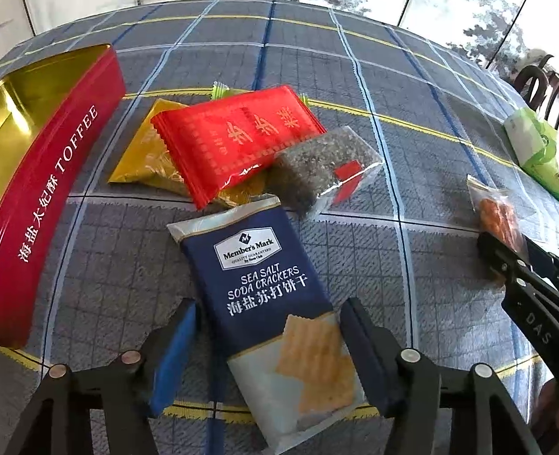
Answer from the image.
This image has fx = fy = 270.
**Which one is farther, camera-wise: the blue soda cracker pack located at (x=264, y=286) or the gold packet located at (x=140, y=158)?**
gold packet

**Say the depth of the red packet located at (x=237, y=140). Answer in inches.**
5.6

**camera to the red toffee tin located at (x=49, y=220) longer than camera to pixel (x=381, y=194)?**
no

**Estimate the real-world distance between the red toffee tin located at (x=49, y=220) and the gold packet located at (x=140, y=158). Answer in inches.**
2.9

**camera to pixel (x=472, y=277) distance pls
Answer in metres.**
0.152

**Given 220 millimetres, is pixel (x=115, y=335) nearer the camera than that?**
yes

